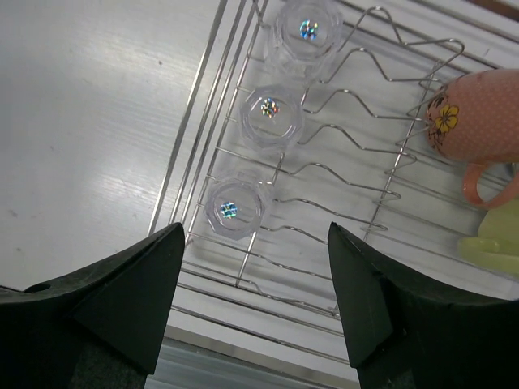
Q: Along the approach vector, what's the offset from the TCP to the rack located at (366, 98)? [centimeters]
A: The forward distance from the fingertips along the tool axis to the rack located at (366, 98) is 20.4 cm.
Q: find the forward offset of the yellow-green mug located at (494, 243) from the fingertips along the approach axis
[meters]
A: Depth-wise, along the approach, the yellow-green mug located at (494, 243) lies in front of the fingers by 0.074 m.
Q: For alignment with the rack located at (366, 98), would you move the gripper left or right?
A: To bring the tool in line with the rack located at (366, 98), nudge it right.
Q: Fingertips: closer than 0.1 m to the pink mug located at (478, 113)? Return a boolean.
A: false
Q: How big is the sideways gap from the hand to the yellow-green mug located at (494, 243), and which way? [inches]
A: With respect to the gripper tips, the lateral displacement of the yellow-green mug located at (494, 243) is 8.7 in right.
